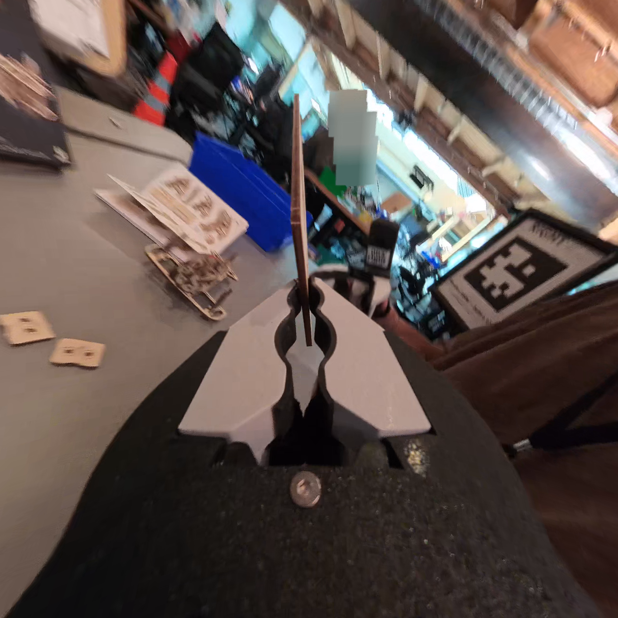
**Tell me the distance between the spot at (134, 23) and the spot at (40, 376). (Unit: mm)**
About 4377 millimetres.

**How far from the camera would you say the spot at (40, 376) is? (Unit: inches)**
It's 7.6 inches away.

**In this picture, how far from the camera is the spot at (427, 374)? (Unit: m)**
Estimated at 0.079 metres.

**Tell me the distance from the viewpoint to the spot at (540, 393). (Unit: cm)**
I'd say 29.1 centimetres.

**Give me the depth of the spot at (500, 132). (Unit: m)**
Maybe 3.405 metres.

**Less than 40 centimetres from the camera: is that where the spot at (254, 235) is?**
no

